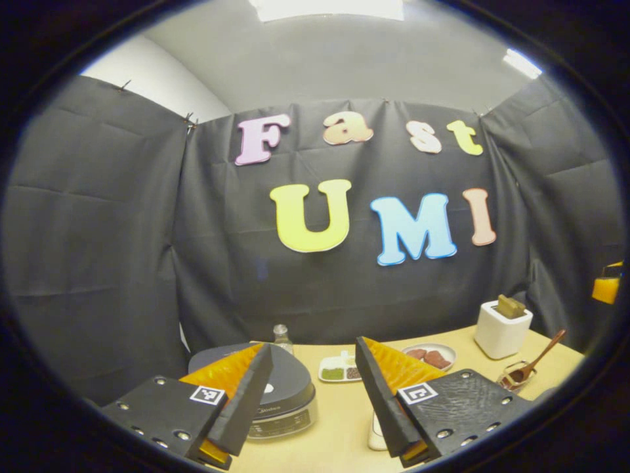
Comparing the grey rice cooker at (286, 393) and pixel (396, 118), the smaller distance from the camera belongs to the grey rice cooker at (286, 393).
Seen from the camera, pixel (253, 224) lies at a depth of 92.0 centimeters.
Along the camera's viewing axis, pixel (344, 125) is 95.7 centimeters out.
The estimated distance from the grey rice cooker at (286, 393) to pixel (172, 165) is 132.3 centimeters.
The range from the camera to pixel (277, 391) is 26.8 centimeters.
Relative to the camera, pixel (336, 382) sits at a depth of 51.0 centimeters.
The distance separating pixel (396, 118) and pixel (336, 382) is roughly 139.3 centimeters.
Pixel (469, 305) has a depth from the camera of 72.5 centimeters.
